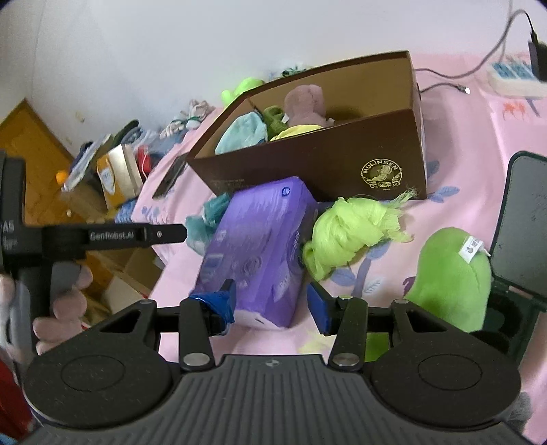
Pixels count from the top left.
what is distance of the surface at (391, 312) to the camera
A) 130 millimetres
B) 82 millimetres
B
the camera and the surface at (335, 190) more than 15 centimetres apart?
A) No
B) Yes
B
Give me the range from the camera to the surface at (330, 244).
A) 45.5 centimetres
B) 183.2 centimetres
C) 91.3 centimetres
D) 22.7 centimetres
D
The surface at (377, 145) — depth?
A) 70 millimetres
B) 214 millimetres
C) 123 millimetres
B
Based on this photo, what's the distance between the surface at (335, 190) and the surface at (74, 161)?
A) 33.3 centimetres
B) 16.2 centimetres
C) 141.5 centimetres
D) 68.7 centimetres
C
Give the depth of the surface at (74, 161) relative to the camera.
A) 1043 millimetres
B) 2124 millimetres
A
